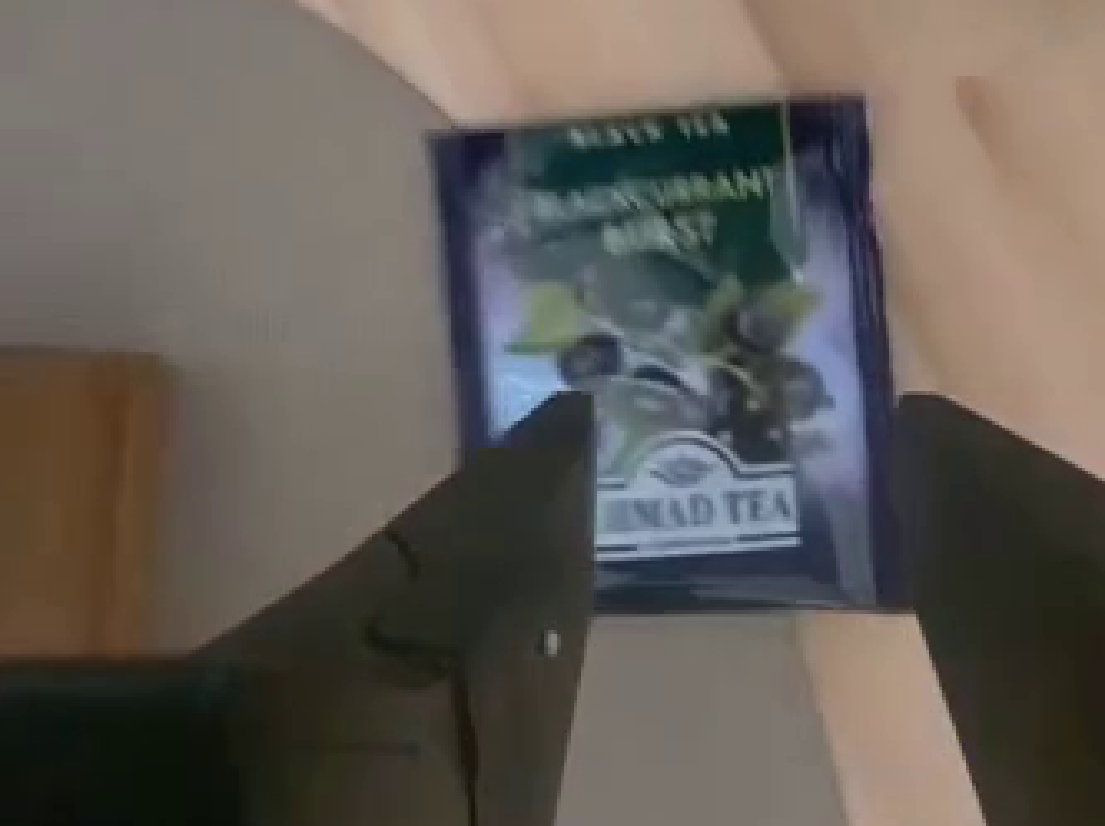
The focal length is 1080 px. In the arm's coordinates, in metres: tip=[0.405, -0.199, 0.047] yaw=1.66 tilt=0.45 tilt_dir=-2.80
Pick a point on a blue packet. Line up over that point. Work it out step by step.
Blue packet: at (662, 356)
Spot straight below the gripper: (770, 407)
Gap right in the picture ≈ -0.016 m
Gap up in the picture ≈ 0.007 m
Picture right, in the arm's axes = (cos(yaw), sin(yaw)) = (cos(1.66), sin(1.66)) = (-0.089, 0.996)
Picture up, in the arm's axes = (-sin(yaw), cos(yaw)) = (-0.996, -0.089)
Move = gap right × picture right + gap up × picture up = -0.016 × (-0.089, 0.996) + 0.007 × (-0.996, -0.089) = (-0.006, -0.017) m
Target = tip + move = (0.405, -0.199) + (-0.006, -0.017) = (0.399, -0.216) m
Length of the move = √((-0.006)² + (-0.017)²) = 0.018 m
Lined up before the move (within 0.02 m)? 0.018 < 0.02, so yes
